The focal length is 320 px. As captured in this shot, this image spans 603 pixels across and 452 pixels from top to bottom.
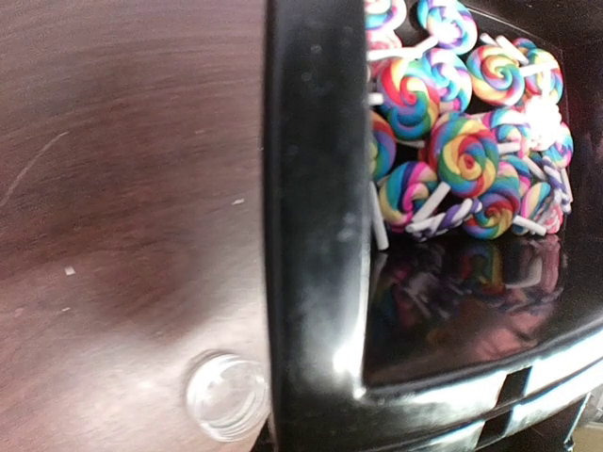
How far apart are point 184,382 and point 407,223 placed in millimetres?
178

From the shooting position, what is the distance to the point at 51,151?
13.1 centimetres

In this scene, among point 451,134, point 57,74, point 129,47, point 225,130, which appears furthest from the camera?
point 225,130

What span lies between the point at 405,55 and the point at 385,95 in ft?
0.06

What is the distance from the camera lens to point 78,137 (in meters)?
0.14

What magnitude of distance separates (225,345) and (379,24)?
21.0cm

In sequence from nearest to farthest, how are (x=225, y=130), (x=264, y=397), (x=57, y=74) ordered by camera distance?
(x=57, y=74)
(x=225, y=130)
(x=264, y=397)

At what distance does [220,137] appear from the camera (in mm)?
209

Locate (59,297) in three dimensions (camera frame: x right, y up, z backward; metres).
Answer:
(-0.137, -0.034, -0.135)

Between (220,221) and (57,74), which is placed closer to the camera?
(57,74)

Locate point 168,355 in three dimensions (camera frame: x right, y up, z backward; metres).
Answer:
(-0.091, -0.077, -0.180)

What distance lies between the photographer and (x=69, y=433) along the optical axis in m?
0.13

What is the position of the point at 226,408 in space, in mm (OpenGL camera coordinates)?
(-62, -130, -209)

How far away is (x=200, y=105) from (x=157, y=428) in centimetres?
22.2

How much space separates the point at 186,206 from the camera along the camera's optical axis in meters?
0.19

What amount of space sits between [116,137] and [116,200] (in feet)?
0.12

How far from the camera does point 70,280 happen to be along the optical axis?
140mm

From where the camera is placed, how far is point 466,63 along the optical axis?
9.9cm

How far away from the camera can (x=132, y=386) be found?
0.16 metres

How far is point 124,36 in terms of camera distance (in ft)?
0.50

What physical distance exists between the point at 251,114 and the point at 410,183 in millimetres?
168

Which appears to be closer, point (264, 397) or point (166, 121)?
point (166, 121)
